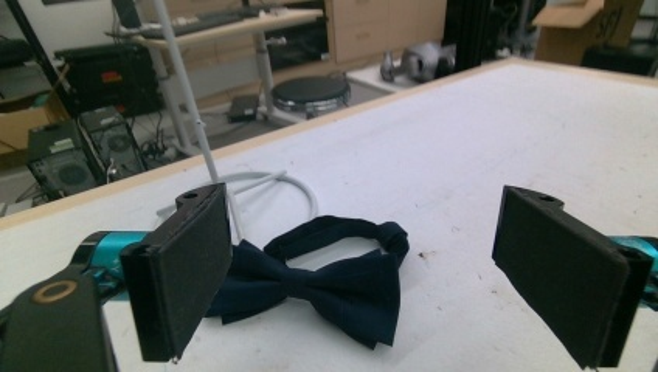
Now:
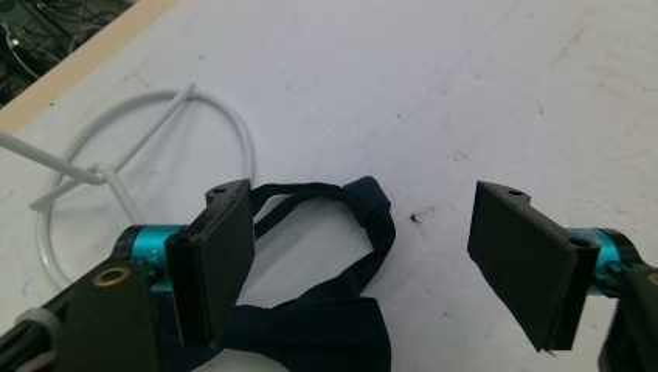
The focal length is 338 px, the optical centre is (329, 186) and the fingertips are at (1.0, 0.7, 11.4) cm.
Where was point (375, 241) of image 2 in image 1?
[394, 252]
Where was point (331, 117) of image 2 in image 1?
[372, 200]
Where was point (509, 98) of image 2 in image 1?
[488, 206]
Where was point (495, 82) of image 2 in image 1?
[479, 198]
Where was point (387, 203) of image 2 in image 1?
[404, 233]
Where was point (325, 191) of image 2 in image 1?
[364, 226]
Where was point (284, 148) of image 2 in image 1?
[338, 211]
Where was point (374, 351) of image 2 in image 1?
[385, 301]
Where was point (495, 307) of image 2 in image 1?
[476, 309]
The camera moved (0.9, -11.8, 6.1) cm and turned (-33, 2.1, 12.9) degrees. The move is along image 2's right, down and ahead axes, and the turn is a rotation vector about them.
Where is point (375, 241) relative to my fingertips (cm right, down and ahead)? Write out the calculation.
Match in image 1: (394, 252)
Lens distortion: small
With the camera's turn undone = (394, 252) rotated by (33, -2.1, -12.9) degrees = (376, 35)
Disparity in y = 35 − 241 = -206 px
Pixels from centre = 35 − 186 = -151 px
Depth = (focal length × move down − pixels from centre × move ahead) ÷ disparity = (338 × (-11.8) − (-151) × 6.1) ÷ (-206) = (-3988.4 − (-921.1)) ÷ (-206) = -3067.3 ÷ (-206) = 14.9 cm
Right of the camera = (x − centre x) × depth ÷ focal length = (375 − 329) × 14.9 ÷ 338 = 2.0 cm
Down from the camera = (y − centre y) × depth ÷ focal length = (241 − 186) × 14.9 ÷ 338 = 2.4 cm
Offset = (right, down, depth) − fingertips = (2.0, 2.4, 14.9) − (1.0, 0.7, 11.4) = (1.0, 1.7, 3.5) cm
Would the fingertips close on that exact spot? no
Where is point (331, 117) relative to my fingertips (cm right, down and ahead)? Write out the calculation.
Match in image 1: (372, 200)
Lens distortion: small
With the camera's turn undone = (372, 200) rotated by (33, -2.1, -12.9) degrees = (343, -23)
Disparity in y = -23 − 117 = -140 px
Pixels from centre = -23 − 186 = -209 px
Depth = (focal length × move down − pixels from centre × move ahead) ÷ disparity = (338 × (-11.8) − (-209) × 6.1) ÷ (-140) = (-3988.4 − (-1274.9)) ÷ (-140) = -2713.5 ÷ (-140) = 19.4 cm
Right of the camera = (x − centre x) × depth ÷ focal length = (331 − 329) × 19.4 ÷ 338 = 0.1 cm
Down from the camera = (y − centre y) × depth ÷ focal length = (117 − 186) × 19.4 ÷ 338 = -4.0 cm
Offset = (right, down, depth) − fingertips = (0.1, -4.0, 19.4) − (1.0, 0.7, 11.4) = (-0.9, -4.7, 8.0) cm
Would the fingertips close on that exact spot? no
